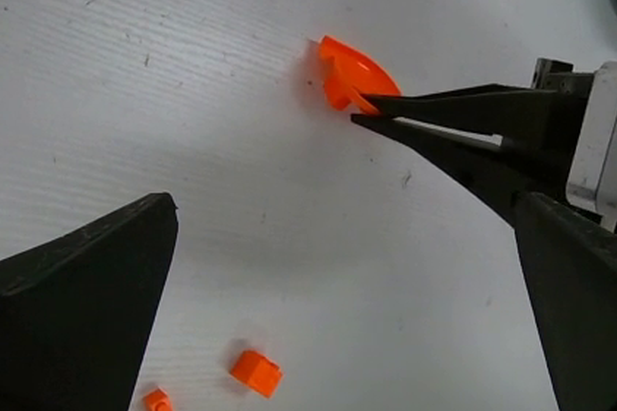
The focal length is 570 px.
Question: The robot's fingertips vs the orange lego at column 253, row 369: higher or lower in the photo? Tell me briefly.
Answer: In the photo, the robot's fingertips appear higher than the orange lego at column 253, row 369.

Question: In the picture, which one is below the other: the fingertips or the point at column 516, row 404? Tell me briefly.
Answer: The point at column 516, row 404 appears below the fingertips in the picture.

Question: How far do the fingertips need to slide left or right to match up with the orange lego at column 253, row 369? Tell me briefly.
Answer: Around 4.5 cm to the left.

